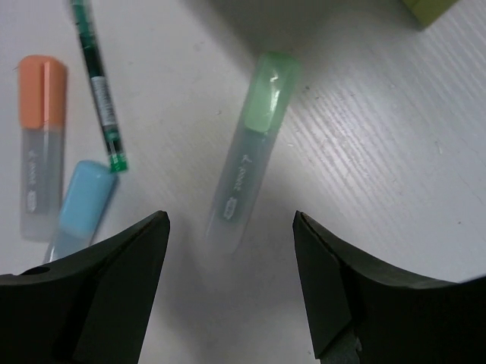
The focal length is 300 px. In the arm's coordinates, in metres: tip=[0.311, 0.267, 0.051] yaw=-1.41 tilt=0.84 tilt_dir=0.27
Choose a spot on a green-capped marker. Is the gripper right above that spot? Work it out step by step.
Green-capped marker: at (249, 170)
Where the gripper would land: (239, 211)
Offset right in the image ~ 0.006 m
Offset up in the image ~ 0.025 m
Image right, in the arm's axes = (cos(yaw), sin(yaw)) = (cos(-1.41), sin(-1.41)) = (0.160, -0.987)
Image up, in the arm's axes = (-sin(yaw), cos(yaw)) = (0.987, 0.160)
Move = offset right * image right + offset up * image up = 0.006 * (0.160, -0.987) + 0.025 * (0.987, 0.160) = (0.026, -0.002) m
Target = tip + move = (0.311, 0.267) + (0.026, -0.002) = (0.337, 0.265) m
Length of the move = sqrt(0.026**2 + (-0.002)**2) = 0.026 m
Lined up (within 0.02 m)? 0.026 >= 0.02, so no
